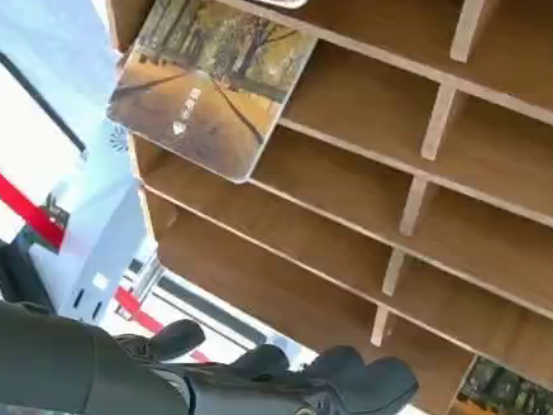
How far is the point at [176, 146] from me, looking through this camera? 16.4 centimetres
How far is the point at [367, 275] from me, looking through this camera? 17.8 centimetres
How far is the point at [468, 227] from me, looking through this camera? 15.4 centimetres
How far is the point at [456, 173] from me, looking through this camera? 13.5 centimetres
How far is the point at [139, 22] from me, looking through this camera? 17.9 centimetres
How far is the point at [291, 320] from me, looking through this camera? 20.6 centimetres
